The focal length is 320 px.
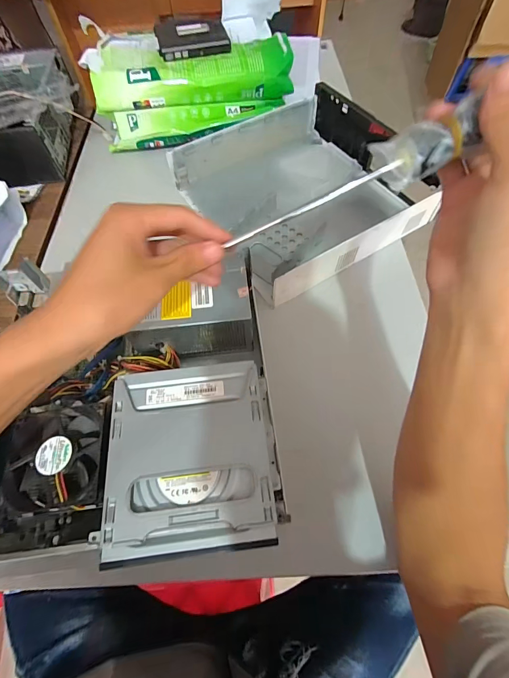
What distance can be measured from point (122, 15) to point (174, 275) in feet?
6.38

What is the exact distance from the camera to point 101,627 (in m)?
0.44

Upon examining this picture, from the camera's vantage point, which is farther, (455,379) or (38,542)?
(38,542)

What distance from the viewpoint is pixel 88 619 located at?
0.45m

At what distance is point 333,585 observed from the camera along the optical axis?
0.49m

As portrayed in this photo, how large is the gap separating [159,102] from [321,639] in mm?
950

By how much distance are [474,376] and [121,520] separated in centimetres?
29.5

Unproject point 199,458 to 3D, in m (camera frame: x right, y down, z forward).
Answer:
(-0.051, 0.111, 0.293)

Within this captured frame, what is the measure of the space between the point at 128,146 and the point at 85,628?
82.5 centimetres

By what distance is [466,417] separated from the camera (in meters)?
0.22

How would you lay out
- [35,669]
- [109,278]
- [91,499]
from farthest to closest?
[35,669], [91,499], [109,278]

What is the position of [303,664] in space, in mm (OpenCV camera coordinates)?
(65, 436, 423)

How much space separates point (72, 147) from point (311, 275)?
2.092ft

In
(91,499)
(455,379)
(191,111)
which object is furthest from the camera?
(191,111)

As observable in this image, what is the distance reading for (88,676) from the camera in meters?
0.38

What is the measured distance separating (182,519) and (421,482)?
20.0cm

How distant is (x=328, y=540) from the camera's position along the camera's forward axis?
0.34 metres

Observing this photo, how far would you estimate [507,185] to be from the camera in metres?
0.17

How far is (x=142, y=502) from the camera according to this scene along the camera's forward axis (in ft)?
0.92

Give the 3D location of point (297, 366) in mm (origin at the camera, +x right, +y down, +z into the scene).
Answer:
(59, 37, 428)

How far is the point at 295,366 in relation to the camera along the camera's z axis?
428 mm

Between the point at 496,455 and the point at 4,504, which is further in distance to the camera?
the point at 4,504

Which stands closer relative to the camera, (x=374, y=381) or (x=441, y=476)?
(x=441, y=476)
